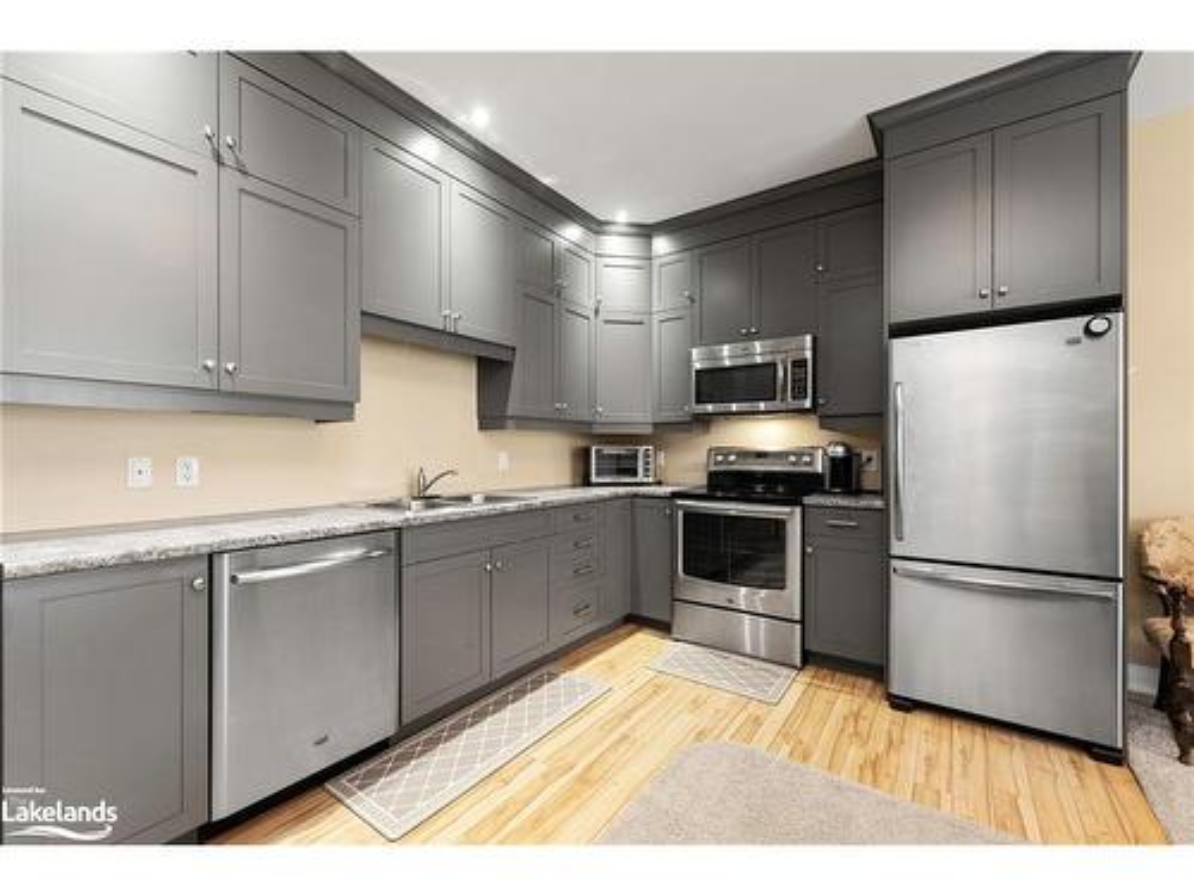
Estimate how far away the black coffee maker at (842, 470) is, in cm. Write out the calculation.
Edge pixels: (843, 441), (843, 493)
True size ≈ 31.8 cm
Size in the image = 493 - 441 = 52 px
Focal length ≈ 510 px
Depth = focal length × true size / size in the image = 510 × 31.8 / 52 = 311.9 cm
